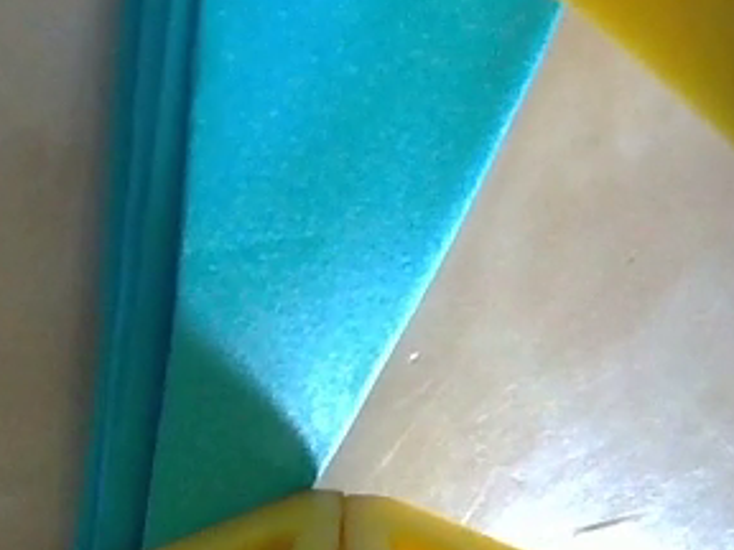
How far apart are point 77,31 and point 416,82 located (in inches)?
1.08

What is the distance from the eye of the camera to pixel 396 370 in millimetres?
95

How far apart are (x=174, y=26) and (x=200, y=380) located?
0.093 ft

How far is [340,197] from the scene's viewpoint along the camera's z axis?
0.262 ft

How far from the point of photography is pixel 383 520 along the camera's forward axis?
0.09 metres

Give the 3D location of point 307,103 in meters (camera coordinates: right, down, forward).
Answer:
(-0.005, -0.013, 0.074)

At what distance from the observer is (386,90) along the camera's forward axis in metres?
0.08

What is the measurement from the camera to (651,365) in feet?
0.40

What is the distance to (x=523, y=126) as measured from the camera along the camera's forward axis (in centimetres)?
9.2

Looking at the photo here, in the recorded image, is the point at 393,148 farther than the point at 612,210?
No

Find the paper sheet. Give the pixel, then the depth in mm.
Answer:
(302, 146), 76 mm

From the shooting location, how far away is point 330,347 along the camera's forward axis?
3.40 inches

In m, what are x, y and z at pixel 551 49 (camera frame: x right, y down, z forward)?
(0.017, -0.020, 0.090)

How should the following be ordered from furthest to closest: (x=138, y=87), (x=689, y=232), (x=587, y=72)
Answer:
(x=689, y=232) > (x=587, y=72) > (x=138, y=87)

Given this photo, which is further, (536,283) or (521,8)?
(536,283)

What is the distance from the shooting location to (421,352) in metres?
0.10

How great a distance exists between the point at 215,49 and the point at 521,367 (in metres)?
0.05
